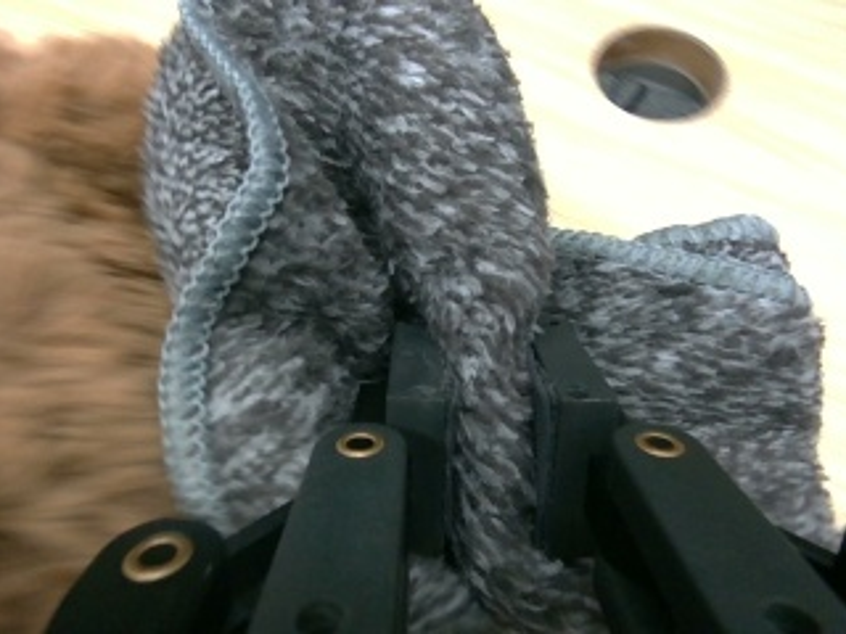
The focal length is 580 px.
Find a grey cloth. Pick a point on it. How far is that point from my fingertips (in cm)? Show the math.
Where the fingertips would meet: pixel (472, 350), depth ≈ 11.2 cm
Grey cloth: pixel (403, 217), depth ≈ 9.1 cm
Forward = object depth - fingertip depth = 9.1 - 11.2 = -2.1 cm
Right of the fingertips ≈ -1.3 cm
Down from the fingertips ≈ -2.2 cm
Distance = sqrt(forward^2 + right^2 + down^2) = sqrt((-2.1)^2 + (-1.3)^2 + (-2.2)^2) = 3.3 cm
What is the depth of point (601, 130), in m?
0.211
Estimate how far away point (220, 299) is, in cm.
9.6
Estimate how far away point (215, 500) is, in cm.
9.1
